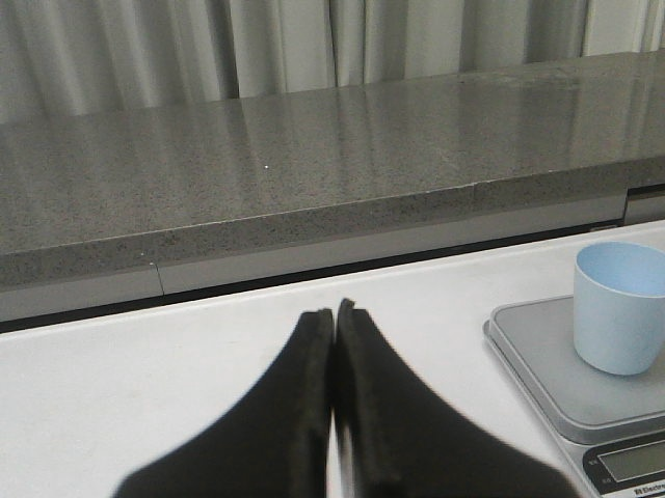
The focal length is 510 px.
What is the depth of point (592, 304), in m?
0.371
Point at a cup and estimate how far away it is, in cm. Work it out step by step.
Location: (619, 275)
Edge pixels: (619, 242), (619, 374)
Size in the image = 374 − 242 = 132 px
Real size ≈ 10.1 cm
Depth = focal length × real size / size in the image = 510 × 10.1 / 132 = 39.0 cm
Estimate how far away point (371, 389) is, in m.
0.080
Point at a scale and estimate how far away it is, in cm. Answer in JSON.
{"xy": [604, 417], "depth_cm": 35.9}
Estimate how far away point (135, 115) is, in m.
1.049
